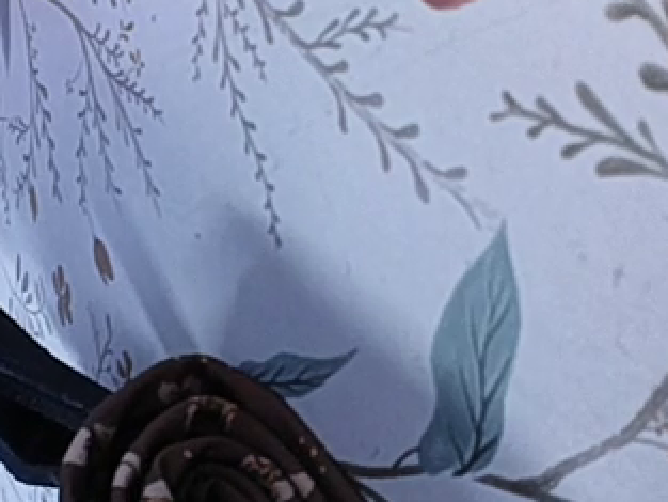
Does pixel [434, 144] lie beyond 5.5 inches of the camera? no
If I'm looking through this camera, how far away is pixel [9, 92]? 20.3 centimetres
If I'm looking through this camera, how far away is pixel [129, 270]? 14.3 centimetres
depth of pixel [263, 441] 9.4 centimetres
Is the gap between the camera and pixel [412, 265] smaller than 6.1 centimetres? no
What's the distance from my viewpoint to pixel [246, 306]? 10.6 centimetres
